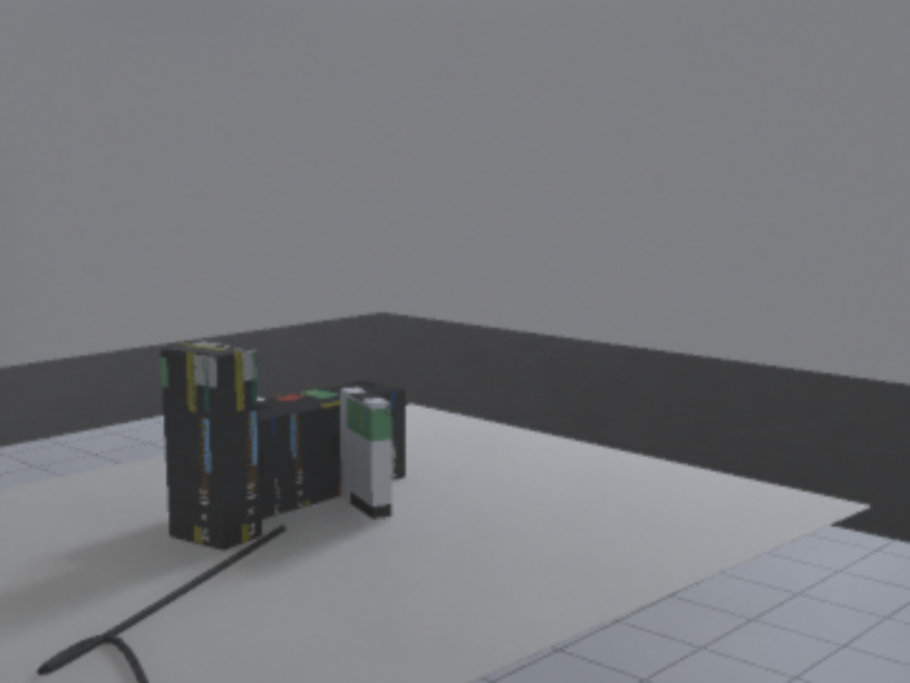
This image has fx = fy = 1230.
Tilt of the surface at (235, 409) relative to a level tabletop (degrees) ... 90
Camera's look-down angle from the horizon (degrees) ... 9
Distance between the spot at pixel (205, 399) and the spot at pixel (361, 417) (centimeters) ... 8.4
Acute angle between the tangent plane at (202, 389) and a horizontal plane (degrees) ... 90
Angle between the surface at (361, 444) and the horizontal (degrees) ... 90
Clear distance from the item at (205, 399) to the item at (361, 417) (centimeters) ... 5.5
